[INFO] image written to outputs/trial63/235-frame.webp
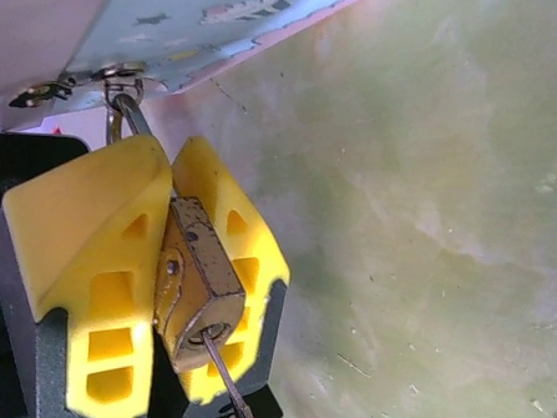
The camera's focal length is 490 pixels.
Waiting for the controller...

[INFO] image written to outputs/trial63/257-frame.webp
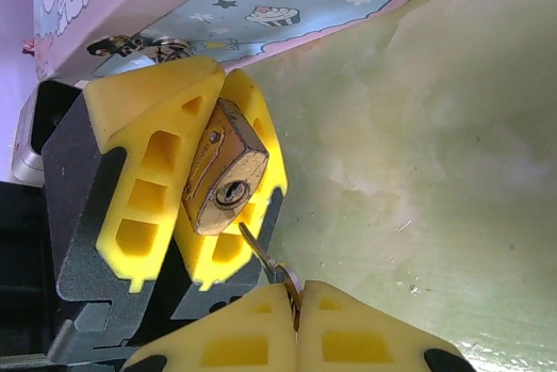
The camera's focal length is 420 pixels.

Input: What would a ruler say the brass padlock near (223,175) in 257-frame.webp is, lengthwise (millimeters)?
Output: 33 mm.
